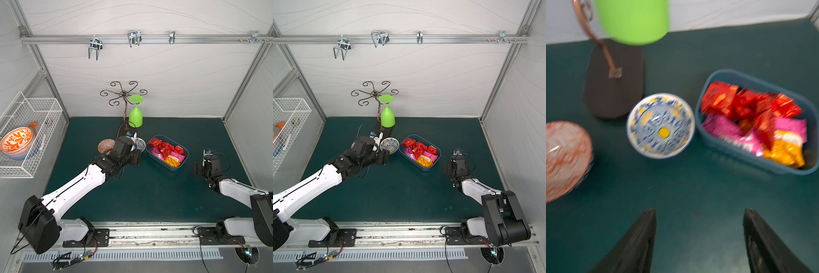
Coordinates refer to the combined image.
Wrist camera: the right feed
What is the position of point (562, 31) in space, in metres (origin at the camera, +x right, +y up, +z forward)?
(-0.275, 0.230, 0.389)

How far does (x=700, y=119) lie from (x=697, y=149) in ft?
0.204

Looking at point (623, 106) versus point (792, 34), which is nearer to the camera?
point (623, 106)

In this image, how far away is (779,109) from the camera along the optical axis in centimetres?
30.3

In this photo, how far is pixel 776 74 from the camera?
41.4 cm

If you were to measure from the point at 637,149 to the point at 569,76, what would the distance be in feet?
0.852

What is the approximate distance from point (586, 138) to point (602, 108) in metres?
0.084

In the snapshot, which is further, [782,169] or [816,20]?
[816,20]

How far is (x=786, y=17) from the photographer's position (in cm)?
50.9

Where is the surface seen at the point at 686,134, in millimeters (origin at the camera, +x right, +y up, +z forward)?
(10, 5, 292)

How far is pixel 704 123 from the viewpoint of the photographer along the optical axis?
31.2 centimetres

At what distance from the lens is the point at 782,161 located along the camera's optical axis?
10.56 inches

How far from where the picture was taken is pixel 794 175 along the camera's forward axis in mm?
306

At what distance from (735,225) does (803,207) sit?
5.78 inches

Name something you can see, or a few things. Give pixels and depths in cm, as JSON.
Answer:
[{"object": "tea bags", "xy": [750, 118], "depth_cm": 30.8}, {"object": "storage box", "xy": [732, 151], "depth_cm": 27.6}, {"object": "blue-and-yellow patterned bowl", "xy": [661, 124], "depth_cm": 32.1}]

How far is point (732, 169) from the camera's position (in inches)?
12.22

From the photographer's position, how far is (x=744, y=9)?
1.488 feet

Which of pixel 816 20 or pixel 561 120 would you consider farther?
pixel 816 20
